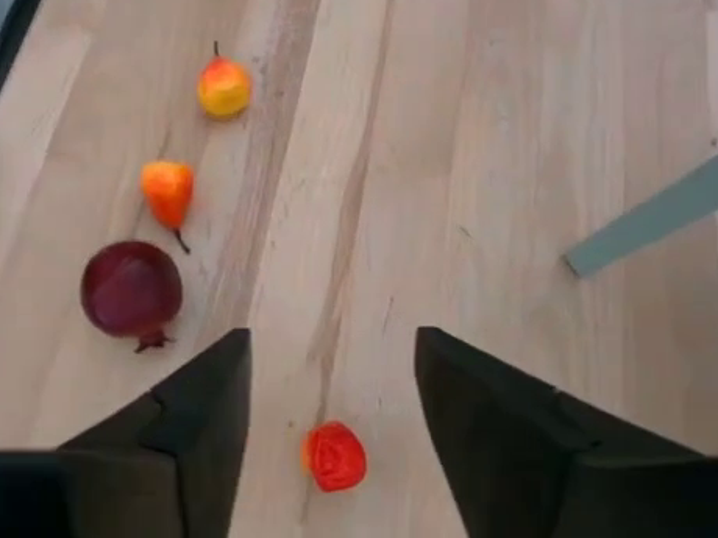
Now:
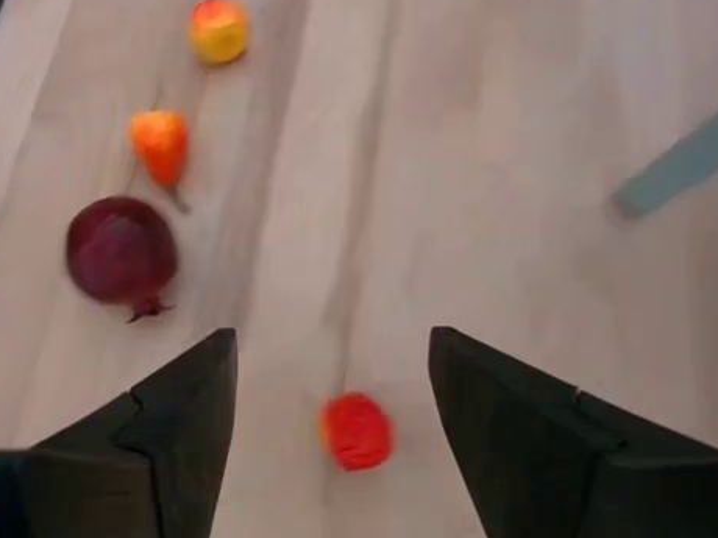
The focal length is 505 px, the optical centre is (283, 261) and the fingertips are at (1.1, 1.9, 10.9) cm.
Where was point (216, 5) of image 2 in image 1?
[222, 68]
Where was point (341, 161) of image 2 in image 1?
[328, 215]
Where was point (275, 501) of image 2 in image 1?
[260, 518]
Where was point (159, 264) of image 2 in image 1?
[166, 302]
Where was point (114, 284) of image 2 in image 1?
[125, 320]
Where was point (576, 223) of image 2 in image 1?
[530, 280]
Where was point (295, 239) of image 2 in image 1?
[286, 282]
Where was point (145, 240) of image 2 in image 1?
[155, 283]
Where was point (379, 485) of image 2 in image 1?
[353, 506]
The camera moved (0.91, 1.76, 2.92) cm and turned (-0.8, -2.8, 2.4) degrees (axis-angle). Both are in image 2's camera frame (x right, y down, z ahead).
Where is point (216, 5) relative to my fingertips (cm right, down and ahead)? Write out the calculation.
In image 1: (222, 68)
Lens distortion: small
With the camera's turn undone = (222, 68) rotated by (0.8, 2.8, -2.4) degrees = (238, 63)
Disparity in y = 63 - 5 = 58 px
Pixels from centre = 63 - 261 = -198 px
Depth = (focal length * move down - pixels from centre * move ahead) / disparity = (505 * 1.76 - (-198) * 2.92) / 58 = (888.8 - (-578.16)) / 58 = 1466.96 / 58 = 25.3 cm
Right of the camera ≈ -3.4 cm
Down from the camera ≈ -13.0 cm
Offset = (right, down, depth) - fingertips = (-3.4, -13.0, 25.3) - (1.1, 1.9, 10.9) = (-4.5, -14.9, 14.4) cm
Between the fingers? no
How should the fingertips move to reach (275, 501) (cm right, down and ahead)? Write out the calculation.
In image 1: (260, 518)
Lens distortion: small
With the camera's turn undone = (260, 518) rotated by (0.8, 2.8, -2.4) degrees = (295, 509)
Disparity in x = 295 - 275 = 20 px
Pixels from centre = 295 - 283 = 12 px
Depth = (focal length * move right - pixels from centre * move ahead) / disparity = (505 * 0.91 - 12 * 2.92) / 20 = (459.55 - 35.04) / 20 = 424.51 / 20 = 21.2 cm
Right of the camera = (x - centre x) * depth / focal length = (275 - 283) * 21.2 / 505 = -0.3 cm
Down from the camera = (y - centre y) * depth / focal length = (501 - 261) * 21.2 / 505 = 10.1 cm
Offset = (right, down, depth) - fingertips = (-0.3, 10.1, 21.2) - (1.1, 1.9, 10.9) = (-1.4, 8.2, 10.3) cm
Between the fingers? no
